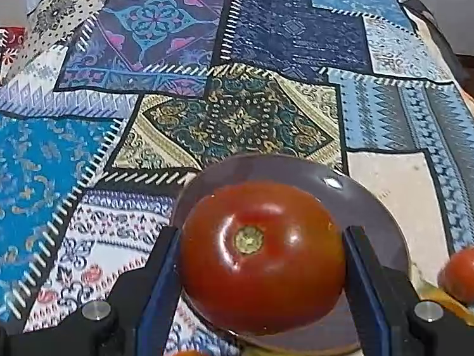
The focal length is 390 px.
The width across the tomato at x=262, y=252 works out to 4.5cm.
